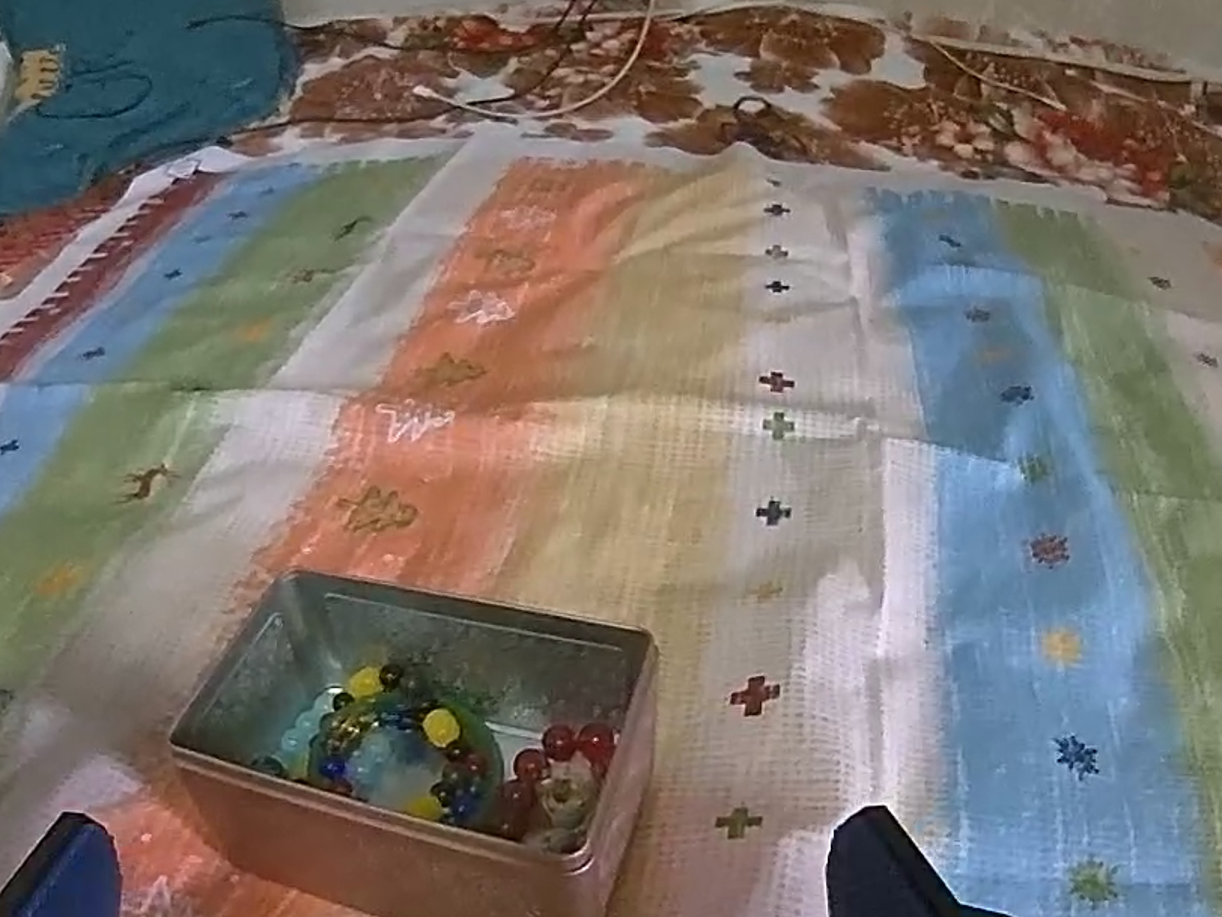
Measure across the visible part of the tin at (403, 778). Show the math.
Real span ≈ 11.1 cm
Edges: (368, 912), (453, 597)
Span in pixels = sqrt((453 - 368)^2 + (912 - 597)^2) = 326 px
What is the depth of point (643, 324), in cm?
54.7
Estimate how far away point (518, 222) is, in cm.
66.5
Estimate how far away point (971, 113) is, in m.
0.76
